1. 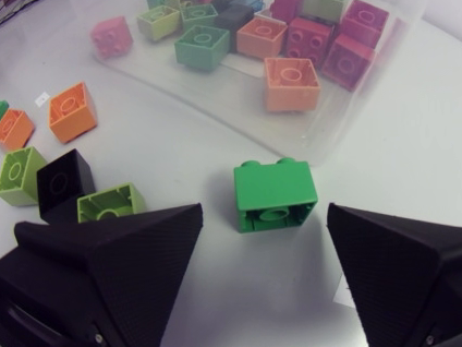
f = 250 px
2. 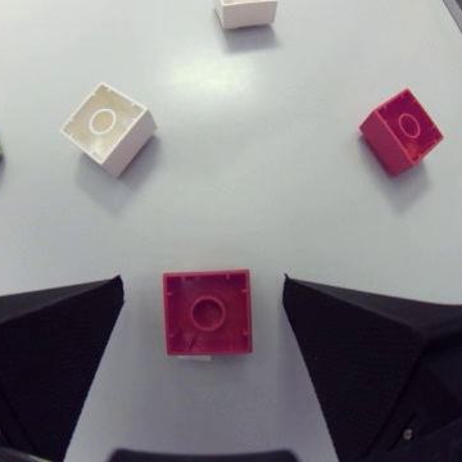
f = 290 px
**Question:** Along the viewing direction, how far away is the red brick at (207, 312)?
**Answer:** 10.5 cm

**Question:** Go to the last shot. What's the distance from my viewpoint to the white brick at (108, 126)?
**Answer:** 12.1 cm

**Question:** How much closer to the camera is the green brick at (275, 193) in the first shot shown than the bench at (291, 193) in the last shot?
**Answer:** 3.4 cm

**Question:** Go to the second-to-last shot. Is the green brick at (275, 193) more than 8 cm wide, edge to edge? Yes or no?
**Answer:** no

